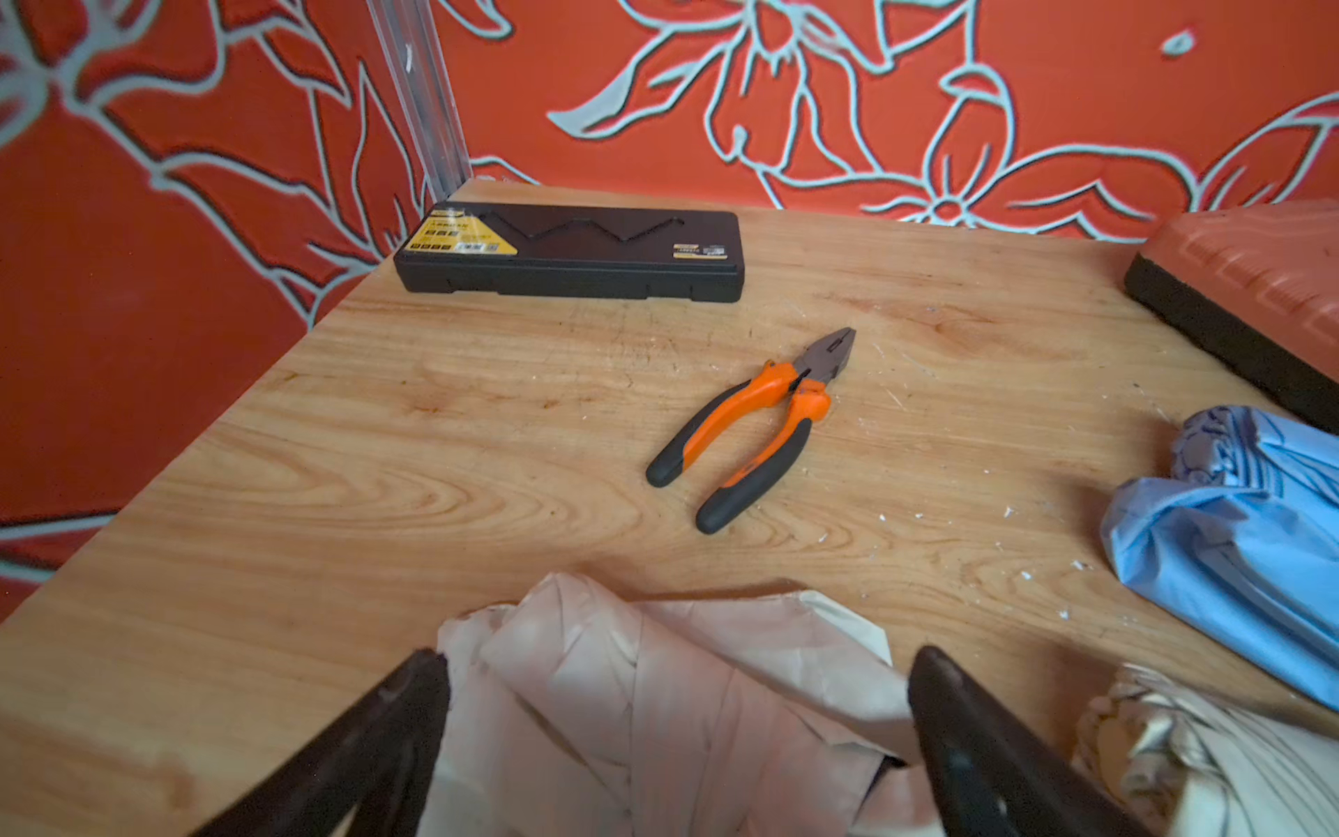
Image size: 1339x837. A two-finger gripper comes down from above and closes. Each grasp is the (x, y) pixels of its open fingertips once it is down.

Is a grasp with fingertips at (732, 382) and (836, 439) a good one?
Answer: Yes

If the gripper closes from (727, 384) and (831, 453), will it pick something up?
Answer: Yes

